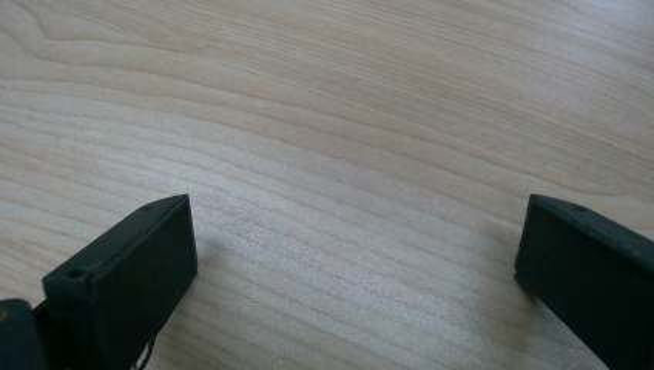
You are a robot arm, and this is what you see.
1. Which has more distance from the camera: the point at (190,299) or the point at (79,156)?
The point at (79,156)
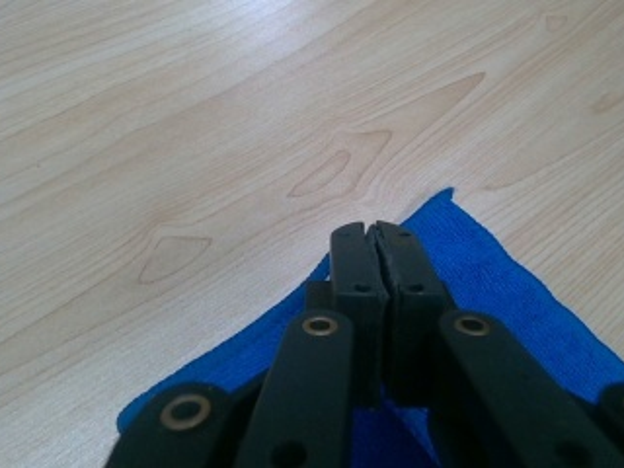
2. Which has more distance from the camera: the point at (252,38) or the point at (437,375)?
The point at (252,38)
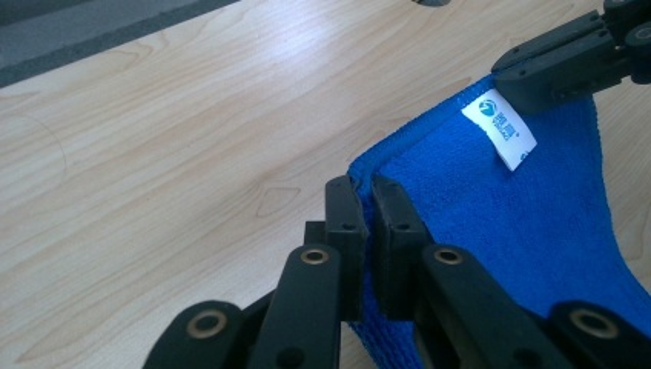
3. Which has more distance from the camera: the point at (399,228) or the point at (171,283)?
The point at (171,283)
